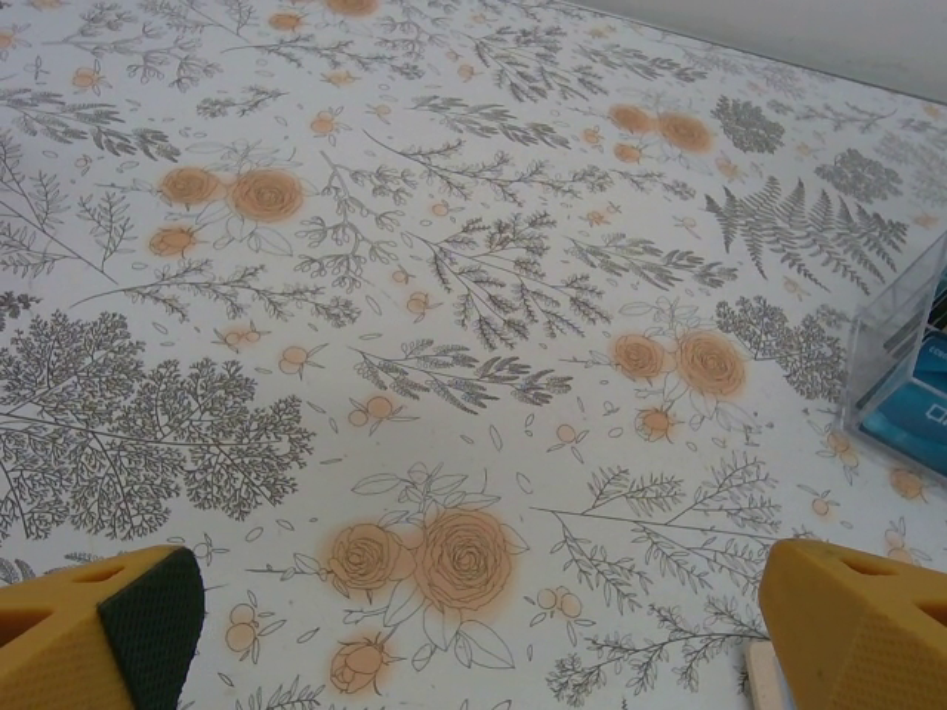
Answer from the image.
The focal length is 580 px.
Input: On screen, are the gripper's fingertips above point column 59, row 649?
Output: Yes
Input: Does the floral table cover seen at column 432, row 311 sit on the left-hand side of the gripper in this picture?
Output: Yes
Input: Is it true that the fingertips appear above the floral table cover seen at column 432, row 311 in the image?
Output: No
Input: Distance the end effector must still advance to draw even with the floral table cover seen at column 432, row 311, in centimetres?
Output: 21.5 centimetres
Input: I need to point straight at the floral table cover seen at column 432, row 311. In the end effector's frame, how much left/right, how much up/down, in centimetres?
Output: 2.2 centimetres left; 3.8 centimetres down
